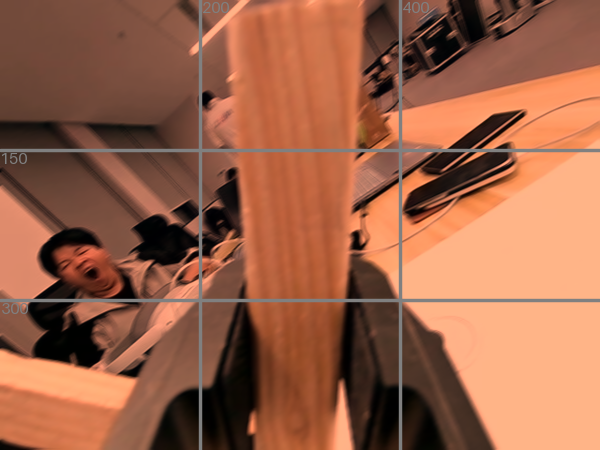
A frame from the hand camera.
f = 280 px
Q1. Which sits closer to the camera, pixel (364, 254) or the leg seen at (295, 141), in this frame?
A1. The leg seen at (295, 141) is closer.

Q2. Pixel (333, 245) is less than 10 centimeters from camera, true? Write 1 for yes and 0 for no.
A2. 1

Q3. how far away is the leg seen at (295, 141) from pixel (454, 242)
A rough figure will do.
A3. Looks like 32 centimeters.

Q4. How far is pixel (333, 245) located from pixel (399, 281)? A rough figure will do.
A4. Just about 30 centimeters.

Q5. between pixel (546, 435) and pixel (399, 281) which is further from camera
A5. The farther one is pixel (399, 281).

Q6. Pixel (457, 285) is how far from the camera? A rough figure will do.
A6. Looks like 28 centimeters.

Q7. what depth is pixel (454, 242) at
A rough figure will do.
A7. I'd say 33 centimeters.

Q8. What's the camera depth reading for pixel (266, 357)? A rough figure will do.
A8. I'd estimate 7 centimeters.

